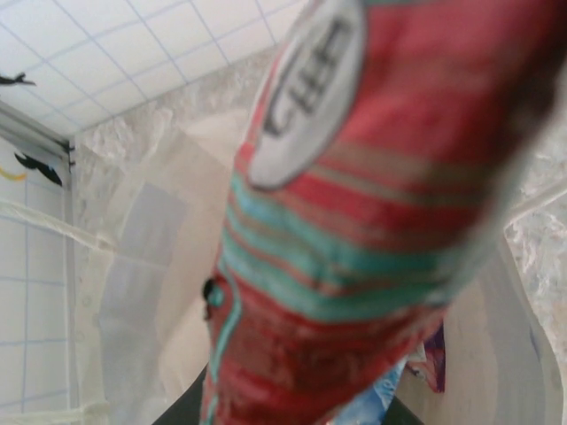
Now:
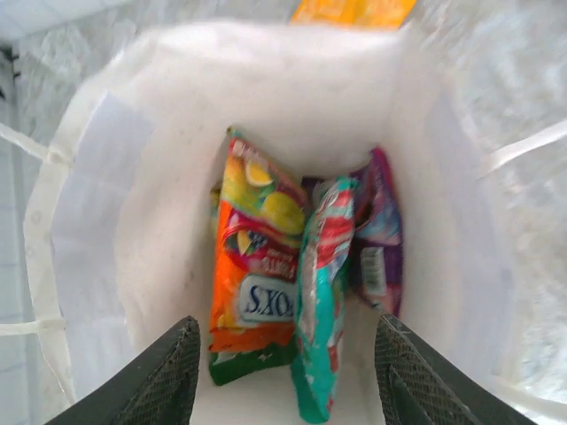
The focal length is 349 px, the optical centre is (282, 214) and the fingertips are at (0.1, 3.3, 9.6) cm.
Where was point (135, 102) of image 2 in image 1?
[170, 185]
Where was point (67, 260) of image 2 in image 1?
[113, 339]
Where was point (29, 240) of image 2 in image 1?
[80, 323]
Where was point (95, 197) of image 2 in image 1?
[137, 277]
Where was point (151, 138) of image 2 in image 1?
[186, 216]
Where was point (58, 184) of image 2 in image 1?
[104, 269]
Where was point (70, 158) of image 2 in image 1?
[115, 243]
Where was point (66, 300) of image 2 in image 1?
[111, 382]
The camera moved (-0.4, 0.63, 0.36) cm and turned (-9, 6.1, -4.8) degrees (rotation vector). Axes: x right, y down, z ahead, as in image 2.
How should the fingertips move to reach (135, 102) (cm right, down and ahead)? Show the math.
Match in image 1: (170, 185)
Lens distortion: small, but the parallax is too slight for a reliable depth
Depth by eye: about 16.8 cm
Right of the camera = (x - centre x) * depth / focal length = (135 - 282) * 16.8 / 349 = -7.1 cm
Down from the camera = (y - centre y) * depth / focal length = (102 - 214) * 16.8 / 349 = -5.4 cm
From the fingertips = (right, down, depth) - fingertips = (-7.1, -5.4, 16.8) - (0.1, 3.3, 9.6) = (-7.2, -8.7, 7.2) cm
If I closed now, would that point be between the fingertips? no
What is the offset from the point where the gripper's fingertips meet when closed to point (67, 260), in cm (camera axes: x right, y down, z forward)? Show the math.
Match in image 1: (113, 339)
Lens distortion: small, but the parallax is too slight for a reliable depth
Depth by eye: about 16.8 cm
Right of the camera: about -10.5 cm
Down from the camera: about 2.2 cm
From the fingertips = (right, down, depth) - fingertips = (-10.5, 2.2, 16.8) - (0.1, 3.3, 9.6) = (-10.6, -1.1, 7.2) cm
If I closed now, would that point be between the fingertips? no
